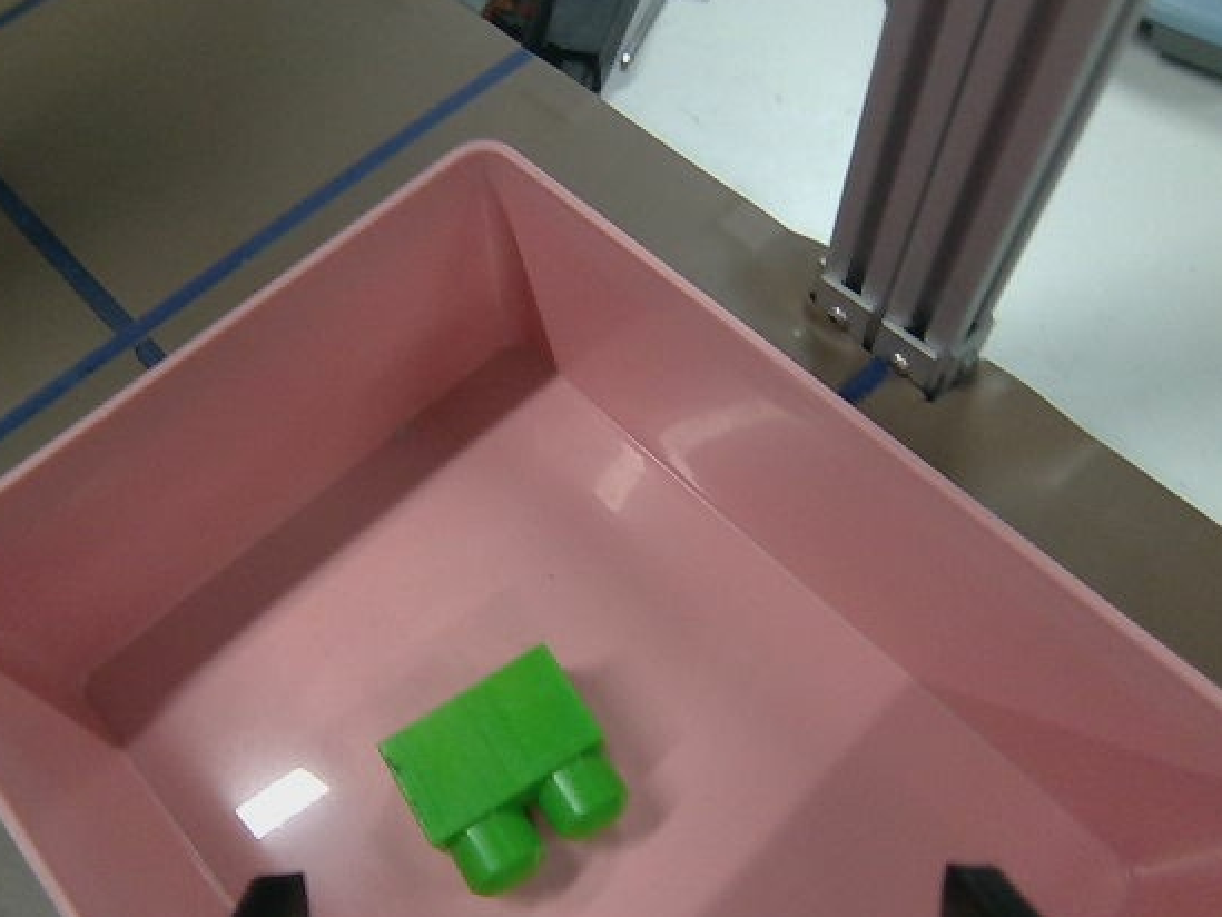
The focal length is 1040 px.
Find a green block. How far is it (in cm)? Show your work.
Location: (510, 744)
Endpoints: (422, 829), (594, 723)
Size in the image = √((594 − 422)² + (829 − 723)²) = 202 px
True size ≈ 6.2 cm
Depth = focal length × true size / size in the image = 1040 × 6.2 / 202 = 31.9 cm
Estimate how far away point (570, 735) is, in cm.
32.2
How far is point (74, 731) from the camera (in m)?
0.349
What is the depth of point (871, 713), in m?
0.352
